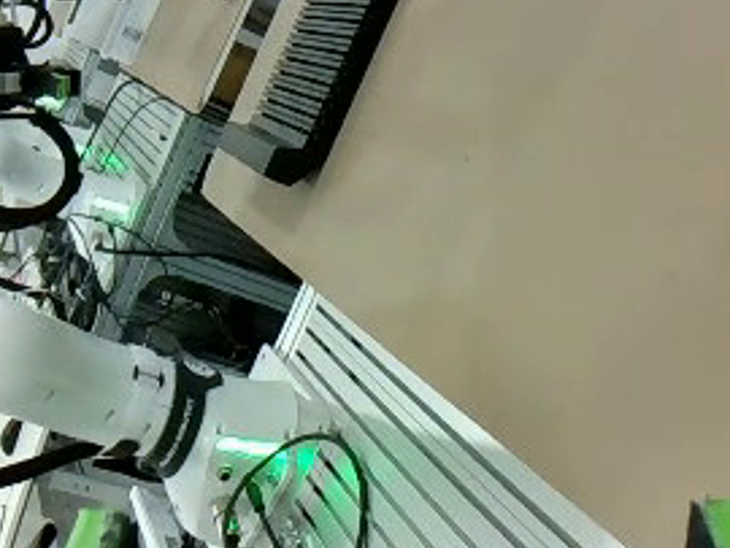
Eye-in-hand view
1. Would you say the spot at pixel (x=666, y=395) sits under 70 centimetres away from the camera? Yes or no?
Yes
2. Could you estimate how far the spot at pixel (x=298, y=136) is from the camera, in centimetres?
87.9 centimetres
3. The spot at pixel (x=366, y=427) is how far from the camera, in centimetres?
95.9 centimetres
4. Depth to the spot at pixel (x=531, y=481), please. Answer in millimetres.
733 millimetres
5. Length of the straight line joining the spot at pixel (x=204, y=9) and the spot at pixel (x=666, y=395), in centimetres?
196.7 centimetres
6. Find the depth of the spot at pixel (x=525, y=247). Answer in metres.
0.575 metres
